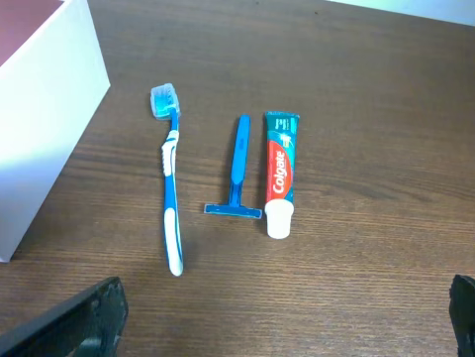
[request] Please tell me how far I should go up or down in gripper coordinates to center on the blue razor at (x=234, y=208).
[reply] Move 6 centimeters down.
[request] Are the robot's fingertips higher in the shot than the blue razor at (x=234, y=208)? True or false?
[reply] False.
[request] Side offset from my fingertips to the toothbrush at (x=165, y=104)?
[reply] My estimate is 11 centimeters left.
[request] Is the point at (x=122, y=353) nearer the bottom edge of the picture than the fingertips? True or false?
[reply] True.
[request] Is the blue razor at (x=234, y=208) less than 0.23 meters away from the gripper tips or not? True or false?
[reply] true
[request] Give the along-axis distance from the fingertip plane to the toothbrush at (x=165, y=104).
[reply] Still 23 centimeters.
